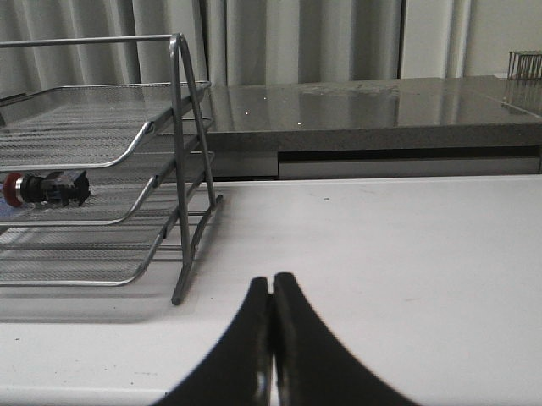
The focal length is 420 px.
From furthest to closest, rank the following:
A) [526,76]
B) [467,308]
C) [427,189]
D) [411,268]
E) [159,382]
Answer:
[526,76], [427,189], [411,268], [467,308], [159,382]

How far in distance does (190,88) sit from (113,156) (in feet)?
0.561

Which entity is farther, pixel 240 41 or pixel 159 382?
pixel 240 41

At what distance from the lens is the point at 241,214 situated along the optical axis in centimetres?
65.0

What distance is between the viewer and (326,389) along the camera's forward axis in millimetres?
63

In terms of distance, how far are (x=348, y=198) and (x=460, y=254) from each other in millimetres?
208

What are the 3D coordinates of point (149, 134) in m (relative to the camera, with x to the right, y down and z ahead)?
(-0.115, -0.057, 0.405)

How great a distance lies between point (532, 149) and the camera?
2.405 feet

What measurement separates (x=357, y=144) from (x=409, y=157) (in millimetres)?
106

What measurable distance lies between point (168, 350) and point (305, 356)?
349 mm

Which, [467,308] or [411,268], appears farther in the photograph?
[411,268]

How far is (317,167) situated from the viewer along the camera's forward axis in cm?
77.1

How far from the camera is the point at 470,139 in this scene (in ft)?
2.345

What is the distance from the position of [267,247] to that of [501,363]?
289mm

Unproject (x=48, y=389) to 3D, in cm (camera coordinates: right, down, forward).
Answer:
(-18.4, 16.4, 35.2)

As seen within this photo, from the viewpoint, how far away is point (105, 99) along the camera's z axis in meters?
0.696

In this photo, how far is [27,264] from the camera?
1.735 ft

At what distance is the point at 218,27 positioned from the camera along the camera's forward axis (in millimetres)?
1203

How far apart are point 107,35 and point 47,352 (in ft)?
3.705

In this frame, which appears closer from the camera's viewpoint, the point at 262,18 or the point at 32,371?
the point at 32,371

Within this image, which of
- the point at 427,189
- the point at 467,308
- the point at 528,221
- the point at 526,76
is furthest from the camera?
the point at 526,76

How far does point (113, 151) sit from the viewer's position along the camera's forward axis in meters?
0.422

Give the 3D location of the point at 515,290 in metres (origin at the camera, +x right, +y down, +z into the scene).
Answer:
(0.263, 0.104, 0.447)
